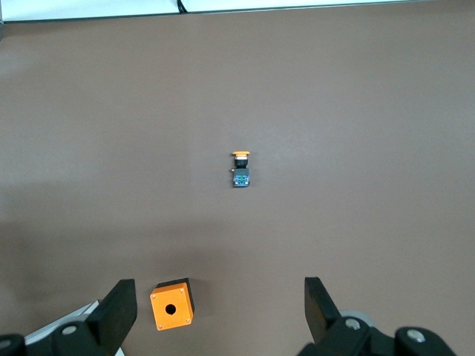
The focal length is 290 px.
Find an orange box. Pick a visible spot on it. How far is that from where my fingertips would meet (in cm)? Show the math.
Where the fingertips would meet: pixel (220, 283), depth ≈ 16.4 cm
Orange box: pixel (171, 298), depth ≈ 59.1 cm
Ahead = object depth - fingertip depth = 59.1 - 16.4 = 42.7 cm
Right of the fingertips ≈ -13.0 cm
Down from the fingertips ≈ 18.7 cm
Total distance = sqrt(ahead^2 + right^2 + down^2) = sqrt(42.7^2 + (-13.0)^2 + 18.7^2) = 48.4 cm
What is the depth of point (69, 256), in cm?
64.5
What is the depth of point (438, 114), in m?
0.65
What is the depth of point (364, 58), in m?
0.65
